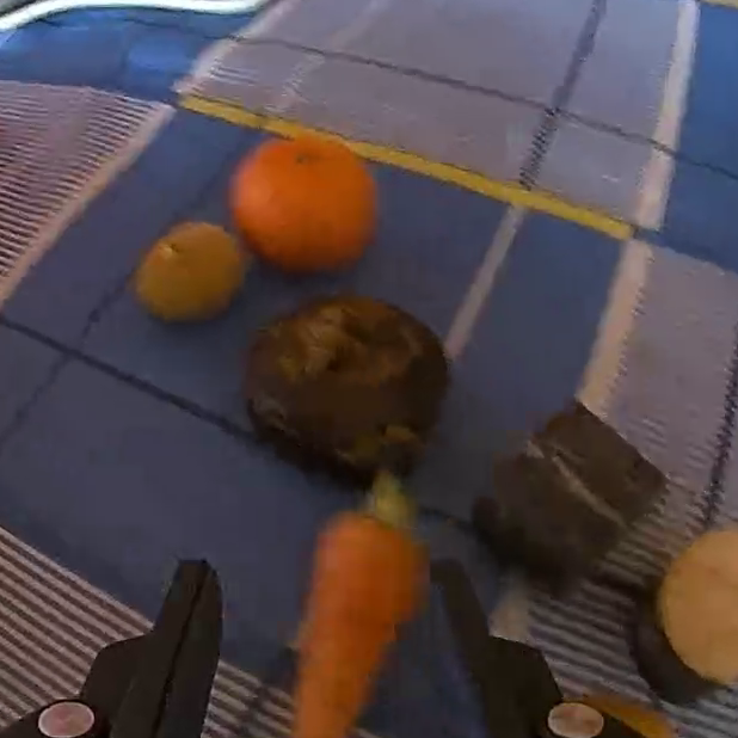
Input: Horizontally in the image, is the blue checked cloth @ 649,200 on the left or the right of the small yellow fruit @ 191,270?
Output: Right.
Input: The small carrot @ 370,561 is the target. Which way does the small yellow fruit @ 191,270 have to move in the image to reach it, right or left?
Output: Right.
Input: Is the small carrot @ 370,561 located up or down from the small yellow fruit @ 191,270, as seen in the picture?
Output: Down.
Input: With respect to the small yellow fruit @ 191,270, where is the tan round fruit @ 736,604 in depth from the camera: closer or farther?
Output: Closer.
